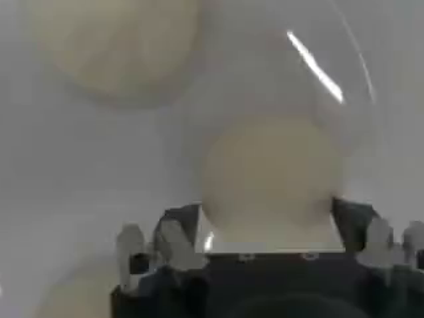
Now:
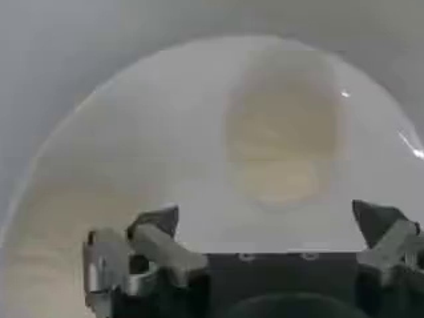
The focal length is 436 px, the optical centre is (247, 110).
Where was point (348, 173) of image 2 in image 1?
[224, 41]
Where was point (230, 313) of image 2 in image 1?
on the gripper
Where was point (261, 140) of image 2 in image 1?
[80, 7]
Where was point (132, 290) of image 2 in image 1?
on the gripper
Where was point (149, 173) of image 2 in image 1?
out of view
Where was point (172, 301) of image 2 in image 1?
on the gripper
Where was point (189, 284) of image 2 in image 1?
on the gripper
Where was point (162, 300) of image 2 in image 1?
on the gripper
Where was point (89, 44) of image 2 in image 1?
out of view
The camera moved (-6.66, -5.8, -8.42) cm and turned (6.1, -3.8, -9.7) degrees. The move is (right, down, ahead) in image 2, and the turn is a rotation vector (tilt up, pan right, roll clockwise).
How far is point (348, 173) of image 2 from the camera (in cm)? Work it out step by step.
In image 1: (224, 41)
Lens distortion: small
With the camera's turn undone = (224, 41) rotated by (-6.1, 3.8, 9.7) degrees = (261, 87)
Disparity in x = 261 − 348 = -87 px
Pixels from centre = 261 − 247 = 14 px
Depth = (focal length × move right − pixels from centre × move ahead) / disparity = (436 × (-6.66) − 14 × (-8.42)) / (-87) = (-2903.76 − (-117.88)) / (-87) = -2785.88 / (-87) = 32.0 cm
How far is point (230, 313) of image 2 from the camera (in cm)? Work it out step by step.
In image 1: it moves with the camera, so can't triangulate
Depth by eye ≈ 11.0 cm
